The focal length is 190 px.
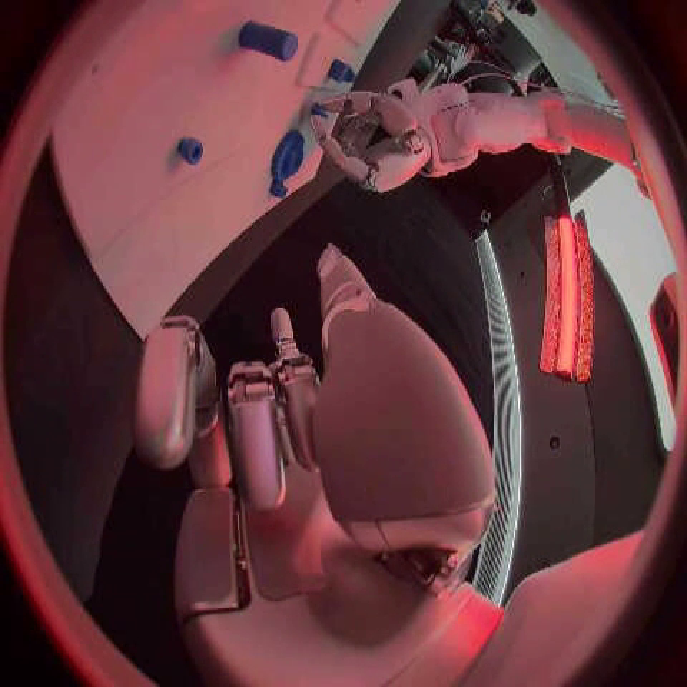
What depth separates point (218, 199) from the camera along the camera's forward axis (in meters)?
0.157

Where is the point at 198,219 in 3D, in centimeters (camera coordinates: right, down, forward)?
(-14.0, -9.8, 14.6)

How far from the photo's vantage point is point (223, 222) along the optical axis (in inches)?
7.45

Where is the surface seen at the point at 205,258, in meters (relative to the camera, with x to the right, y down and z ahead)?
(-0.164, -0.083, 0.193)

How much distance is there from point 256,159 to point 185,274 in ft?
0.434

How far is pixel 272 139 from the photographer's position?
169 millimetres

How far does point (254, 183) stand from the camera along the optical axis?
0.197 m

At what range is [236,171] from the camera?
0.155 m

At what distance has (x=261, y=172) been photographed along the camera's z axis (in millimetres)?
194

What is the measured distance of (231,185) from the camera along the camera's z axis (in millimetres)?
161

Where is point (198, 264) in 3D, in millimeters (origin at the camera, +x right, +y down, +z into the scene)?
(-167, -75, 184)

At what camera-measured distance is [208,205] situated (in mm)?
148

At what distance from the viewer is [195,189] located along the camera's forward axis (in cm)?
12.0
